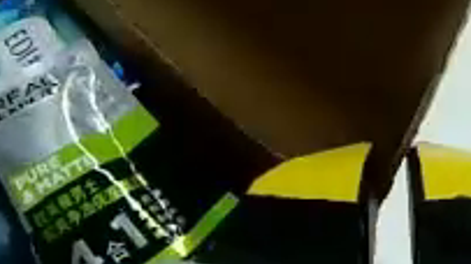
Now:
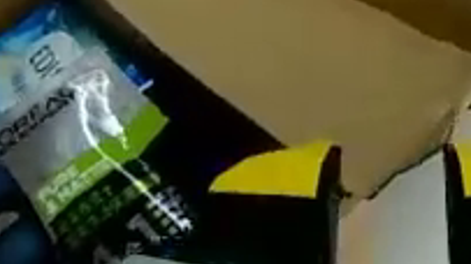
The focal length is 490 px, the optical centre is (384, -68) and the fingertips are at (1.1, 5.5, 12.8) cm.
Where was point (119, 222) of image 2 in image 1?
[102, 220]
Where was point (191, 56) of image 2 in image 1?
[186, 62]
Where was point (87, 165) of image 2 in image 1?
[69, 158]
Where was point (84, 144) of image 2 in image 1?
[67, 137]
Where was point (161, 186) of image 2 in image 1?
[147, 189]
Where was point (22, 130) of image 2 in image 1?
out of view
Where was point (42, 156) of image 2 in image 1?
[21, 142]
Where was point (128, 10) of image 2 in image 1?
[122, 7]
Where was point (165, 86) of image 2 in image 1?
[153, 90]
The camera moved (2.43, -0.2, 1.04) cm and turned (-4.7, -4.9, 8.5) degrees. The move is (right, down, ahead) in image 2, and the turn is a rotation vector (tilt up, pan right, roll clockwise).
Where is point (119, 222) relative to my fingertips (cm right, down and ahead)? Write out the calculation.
In image 1: (102, 220)
Lens distortion: too large to triangulate
Depth by eye ≈ 14.0 cm
Right of the camera ≈ -10.0 cm
Down from the camera ≈ 10.9 cm
Offset = (right, down, depth) − fingertips = (-10.0, 10.9, 14.0) − (1.1, 5.5, 12.8) = (-11.1, 5.4, 1.2) cm
Is that point where the fingertips would close? no
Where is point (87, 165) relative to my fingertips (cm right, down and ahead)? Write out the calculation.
In image 1: (69, 158)
Lens distortion: too large to triangulate
Depth by eye ≈ 16.0 cm
Right of the camera ≈ -12.5 cm
Down from the camera ≈ 9.8 cm
Offset = (right, down, depth) − fingertips = (-12.5, 9.8, 16.0) − (1.1, 5.5, 12.8) = (-13.6, 4.3, 3.2) cm
Is that point where the fingertips would close? no
